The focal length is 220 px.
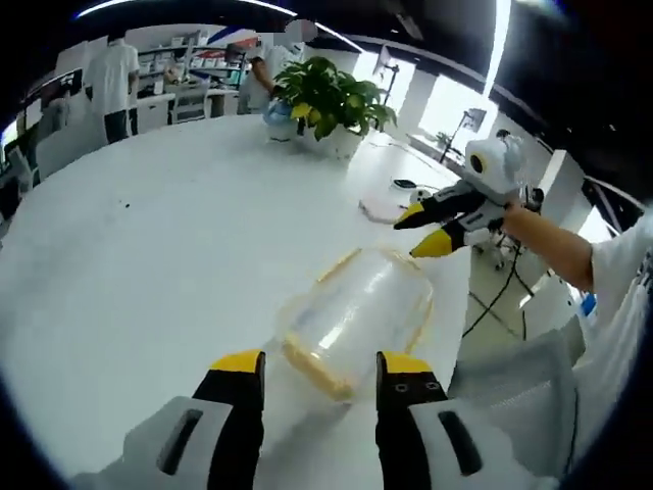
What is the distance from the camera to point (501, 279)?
212.3 centimetres

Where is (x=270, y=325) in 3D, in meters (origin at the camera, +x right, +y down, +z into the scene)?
(-0.059, 0.081, 0.226)

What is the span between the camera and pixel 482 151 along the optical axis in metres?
0.18

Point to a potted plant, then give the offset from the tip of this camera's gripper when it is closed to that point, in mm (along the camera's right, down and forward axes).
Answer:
[328,97], offset (14, -473, 358)

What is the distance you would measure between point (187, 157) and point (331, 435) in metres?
0.64

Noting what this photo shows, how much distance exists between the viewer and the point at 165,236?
26.2cm

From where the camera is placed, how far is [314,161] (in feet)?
2.00

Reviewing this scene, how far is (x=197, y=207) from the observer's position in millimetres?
325

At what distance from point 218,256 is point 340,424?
0.826ft

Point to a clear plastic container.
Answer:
(352, 316)

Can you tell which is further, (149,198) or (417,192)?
(417,192)

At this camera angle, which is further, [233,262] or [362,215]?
[362,215]

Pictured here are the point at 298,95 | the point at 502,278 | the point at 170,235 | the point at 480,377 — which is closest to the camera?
the point at 480,377

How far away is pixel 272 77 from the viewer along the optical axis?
1.02 m

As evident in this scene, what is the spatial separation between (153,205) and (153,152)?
32.1cm

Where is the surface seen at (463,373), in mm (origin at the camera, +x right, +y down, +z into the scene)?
(202, 175, 227)

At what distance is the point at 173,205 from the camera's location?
1.026 ft

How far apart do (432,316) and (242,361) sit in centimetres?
30.2

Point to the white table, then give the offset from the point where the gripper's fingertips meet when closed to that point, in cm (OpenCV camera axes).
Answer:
(153, 235), offset (-25.8, -7.6, 13.0)

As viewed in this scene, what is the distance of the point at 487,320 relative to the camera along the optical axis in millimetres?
1511
